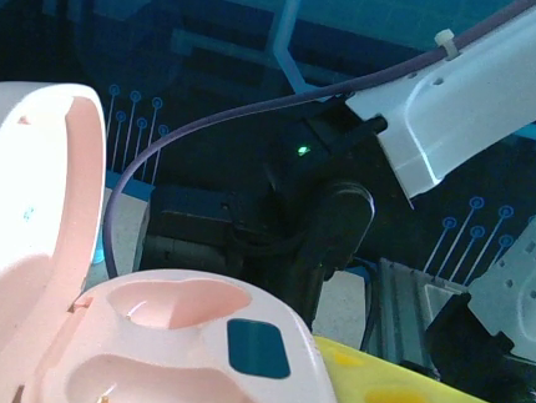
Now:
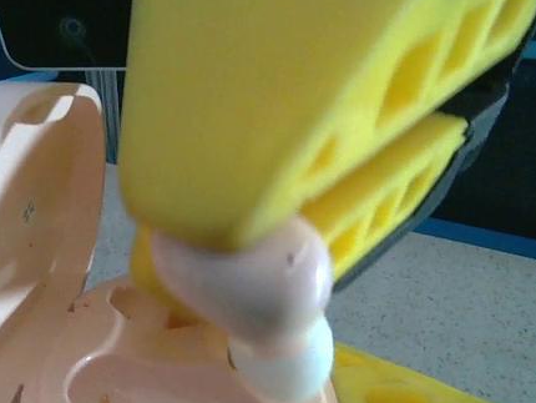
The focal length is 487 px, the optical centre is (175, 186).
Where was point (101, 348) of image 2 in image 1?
moved
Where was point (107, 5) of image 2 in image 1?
hidden
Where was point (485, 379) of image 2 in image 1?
hidden
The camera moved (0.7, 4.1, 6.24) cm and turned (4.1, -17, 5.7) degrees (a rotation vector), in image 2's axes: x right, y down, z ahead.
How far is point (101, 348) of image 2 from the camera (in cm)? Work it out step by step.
In image 1: it moved, so can't triangulate
Estimated depth ≈ 6.4 cm
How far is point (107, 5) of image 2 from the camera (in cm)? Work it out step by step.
In image 1: hidden, so can't triangulate
Estimated depth ≈ 12.8 cm
